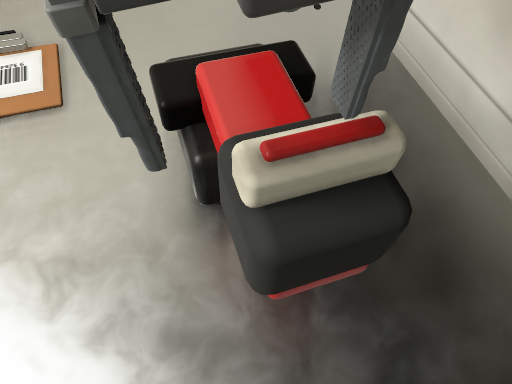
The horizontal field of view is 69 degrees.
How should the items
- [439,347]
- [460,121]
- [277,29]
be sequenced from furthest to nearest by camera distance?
[460,121] → [277,29] → [439,347]

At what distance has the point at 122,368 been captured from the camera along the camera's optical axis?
0.411 meters

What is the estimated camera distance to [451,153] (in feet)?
1.955

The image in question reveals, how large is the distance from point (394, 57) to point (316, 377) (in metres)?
0.591

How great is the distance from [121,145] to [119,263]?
19.5 cm

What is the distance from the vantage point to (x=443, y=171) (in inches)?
22.68

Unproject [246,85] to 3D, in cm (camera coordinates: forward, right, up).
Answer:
(40.0, -1.0, 11.5)

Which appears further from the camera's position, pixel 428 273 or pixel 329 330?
pixel 428 273

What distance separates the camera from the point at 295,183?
0.818 ft

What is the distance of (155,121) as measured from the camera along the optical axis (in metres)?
0.606

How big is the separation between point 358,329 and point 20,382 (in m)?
0.380

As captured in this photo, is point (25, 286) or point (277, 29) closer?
point (25, 286)

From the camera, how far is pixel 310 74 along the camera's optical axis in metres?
0.461

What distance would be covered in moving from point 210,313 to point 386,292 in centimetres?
22.1

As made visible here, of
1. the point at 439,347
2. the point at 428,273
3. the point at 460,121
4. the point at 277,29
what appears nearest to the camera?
the point at 439,347

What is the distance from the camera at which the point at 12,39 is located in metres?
0.667

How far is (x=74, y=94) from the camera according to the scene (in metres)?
0.630

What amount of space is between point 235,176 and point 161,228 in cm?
27.7

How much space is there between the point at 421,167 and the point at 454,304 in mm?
212

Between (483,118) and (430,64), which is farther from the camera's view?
(430,64)

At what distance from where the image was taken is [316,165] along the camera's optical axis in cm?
24.5

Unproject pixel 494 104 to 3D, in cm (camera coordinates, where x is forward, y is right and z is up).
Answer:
(92.6, 59.4, 21.8)

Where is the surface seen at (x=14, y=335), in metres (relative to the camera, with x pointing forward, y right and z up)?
(0.425, -0.276, -0.164)
